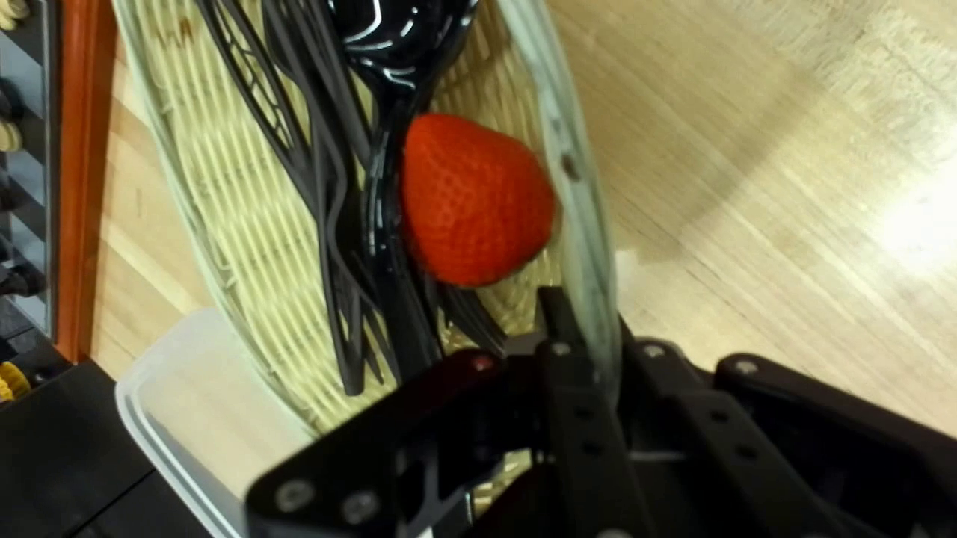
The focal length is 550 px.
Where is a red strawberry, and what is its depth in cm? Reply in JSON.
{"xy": [479, 202], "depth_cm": 15.1}
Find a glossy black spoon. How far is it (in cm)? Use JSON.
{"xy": [383, 194], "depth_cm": 16.9}
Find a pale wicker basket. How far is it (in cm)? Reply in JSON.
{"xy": [232, 216], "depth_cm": 21.8}
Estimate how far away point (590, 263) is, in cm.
12.6
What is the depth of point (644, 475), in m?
0.090
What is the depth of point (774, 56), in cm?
18.1
